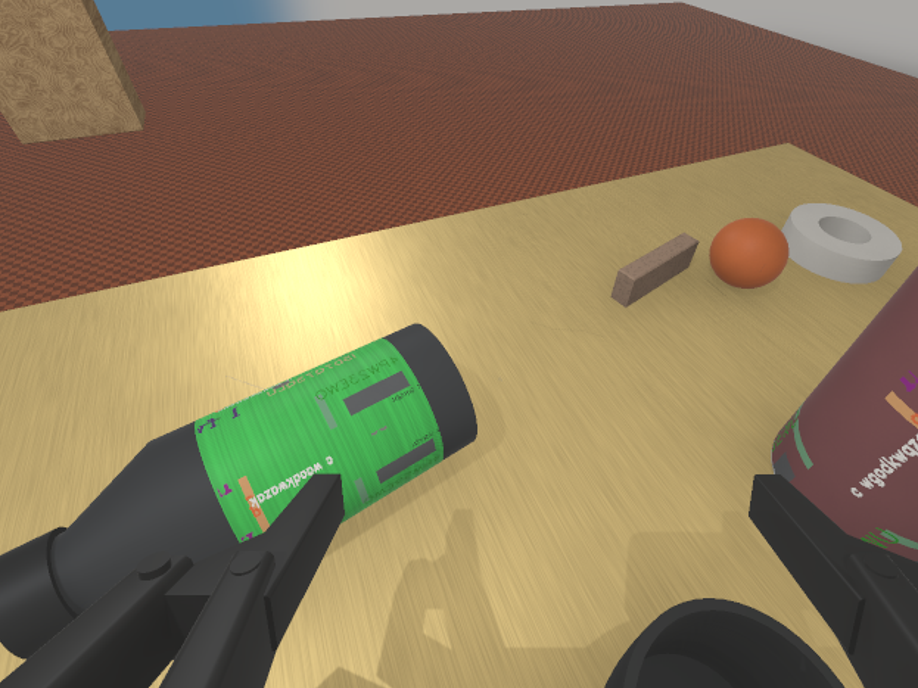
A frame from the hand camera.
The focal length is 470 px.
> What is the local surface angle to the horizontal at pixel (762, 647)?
approximately 89 degrees
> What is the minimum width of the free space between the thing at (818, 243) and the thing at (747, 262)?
approximately 0.03m
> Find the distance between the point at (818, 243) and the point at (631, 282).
approximately 0.14m
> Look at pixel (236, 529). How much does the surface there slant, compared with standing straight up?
approximately 35 degrees
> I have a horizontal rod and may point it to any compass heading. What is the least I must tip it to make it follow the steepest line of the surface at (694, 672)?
approximately 0 degrees
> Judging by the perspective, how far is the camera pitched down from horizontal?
approximately 48 degrees
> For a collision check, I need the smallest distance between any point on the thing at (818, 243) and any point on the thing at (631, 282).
approximately 0.08m
